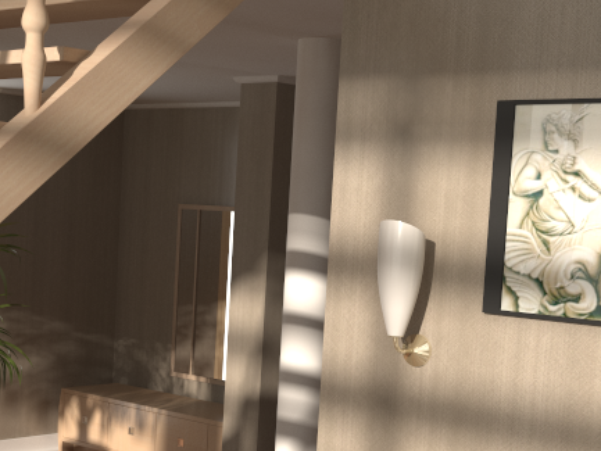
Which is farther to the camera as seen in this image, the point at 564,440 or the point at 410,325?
the point at 410,325

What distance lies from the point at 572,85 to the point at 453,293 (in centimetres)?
55

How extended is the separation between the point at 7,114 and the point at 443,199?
5437 millimetres

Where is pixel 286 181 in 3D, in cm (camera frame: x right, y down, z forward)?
(-7, -23, 643)

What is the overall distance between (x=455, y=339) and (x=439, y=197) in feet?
1.12

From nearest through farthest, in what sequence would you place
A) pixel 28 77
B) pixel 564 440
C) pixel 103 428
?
pixel 28 77, pixel 564 440, pixel 103 428

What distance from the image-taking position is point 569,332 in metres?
2.75

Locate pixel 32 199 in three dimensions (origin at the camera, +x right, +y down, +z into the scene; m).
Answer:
(-1.76, -0.17, 8.07)

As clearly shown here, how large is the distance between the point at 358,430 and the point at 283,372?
1843mm

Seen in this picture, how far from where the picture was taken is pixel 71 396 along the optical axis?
8091 mm

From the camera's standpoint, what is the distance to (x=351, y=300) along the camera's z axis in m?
3.14

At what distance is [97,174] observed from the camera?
8.50 metres

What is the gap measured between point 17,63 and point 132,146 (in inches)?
234

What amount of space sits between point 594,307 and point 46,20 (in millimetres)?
1307

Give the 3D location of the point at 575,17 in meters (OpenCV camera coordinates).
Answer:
(0.60, -0.45, 2.77)

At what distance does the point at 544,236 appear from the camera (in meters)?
2.79

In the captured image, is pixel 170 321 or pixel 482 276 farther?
pixel 170 321

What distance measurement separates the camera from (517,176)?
9.31 feet

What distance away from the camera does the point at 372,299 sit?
3.10 m

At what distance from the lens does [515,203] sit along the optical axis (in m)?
2.84

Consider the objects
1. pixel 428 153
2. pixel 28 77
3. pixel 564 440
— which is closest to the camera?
pixel 28 77

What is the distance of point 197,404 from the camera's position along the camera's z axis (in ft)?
25.6
